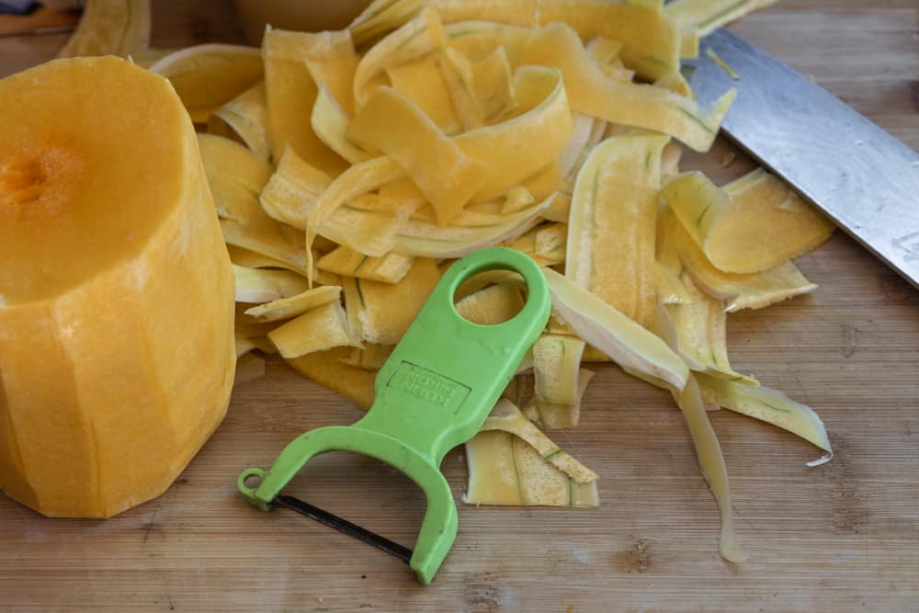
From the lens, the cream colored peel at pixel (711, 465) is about 46.5 cm away.
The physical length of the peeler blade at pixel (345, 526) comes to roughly 4.3 cm.
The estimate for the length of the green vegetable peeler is 10.2 cm.
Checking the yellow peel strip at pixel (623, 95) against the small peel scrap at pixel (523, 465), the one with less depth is the small peel scrap.
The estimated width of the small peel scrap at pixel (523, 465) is 2.5 cm.
